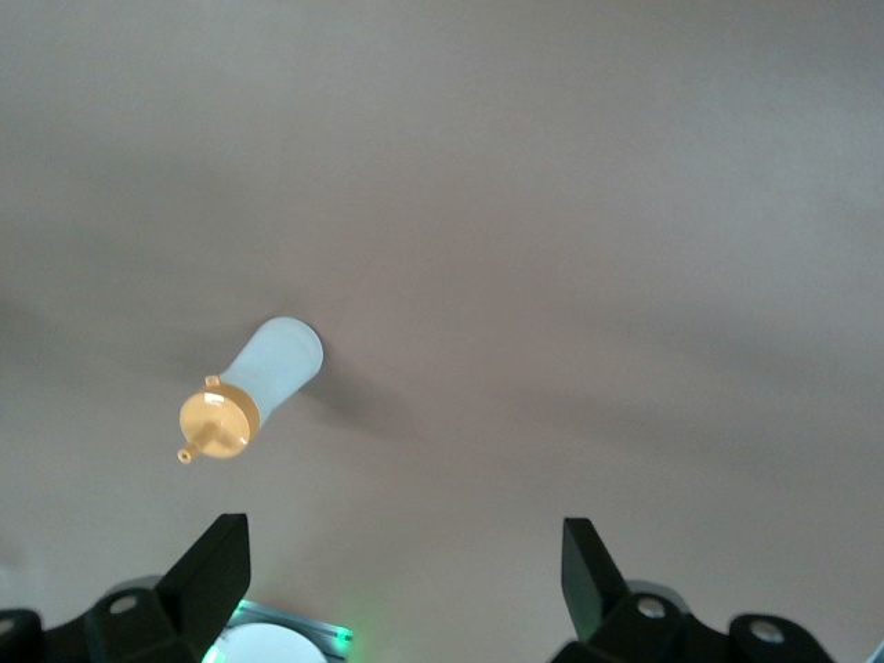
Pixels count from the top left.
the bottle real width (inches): 2
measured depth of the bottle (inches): 18
